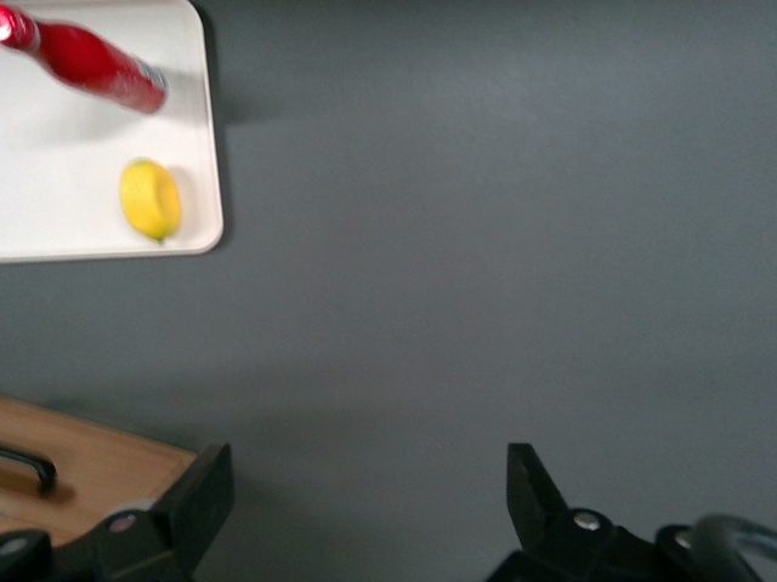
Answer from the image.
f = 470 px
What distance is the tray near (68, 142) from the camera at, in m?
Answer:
Roughly 0.508 meters
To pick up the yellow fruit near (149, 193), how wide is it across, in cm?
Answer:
Roughly 5.5 centimeters
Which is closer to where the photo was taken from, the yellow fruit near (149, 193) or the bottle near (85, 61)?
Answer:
The bottle
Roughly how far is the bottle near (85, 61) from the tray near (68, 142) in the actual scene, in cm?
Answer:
Roughly 17.5 centimeters
